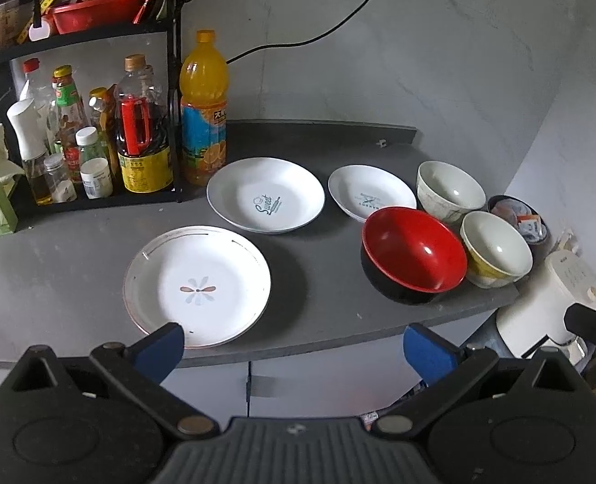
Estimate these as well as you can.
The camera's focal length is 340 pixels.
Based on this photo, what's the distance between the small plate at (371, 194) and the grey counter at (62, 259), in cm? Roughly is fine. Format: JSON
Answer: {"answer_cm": 57}
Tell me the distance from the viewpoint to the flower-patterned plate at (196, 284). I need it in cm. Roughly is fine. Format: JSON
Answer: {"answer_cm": 45}
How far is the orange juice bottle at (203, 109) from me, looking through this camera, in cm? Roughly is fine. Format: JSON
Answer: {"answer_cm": 49}
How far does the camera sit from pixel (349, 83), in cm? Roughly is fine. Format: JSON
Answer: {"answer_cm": 70}
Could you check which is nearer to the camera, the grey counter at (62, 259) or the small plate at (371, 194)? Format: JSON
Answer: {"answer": "grey counter"}
